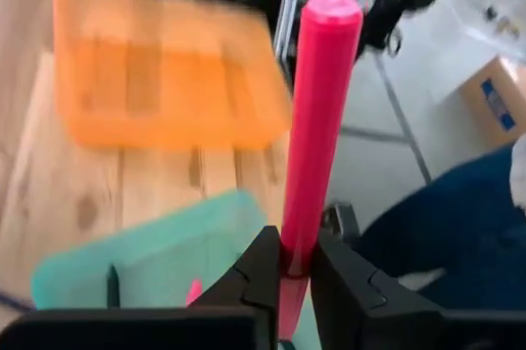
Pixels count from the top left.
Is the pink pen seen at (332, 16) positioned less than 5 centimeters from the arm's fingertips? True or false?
false

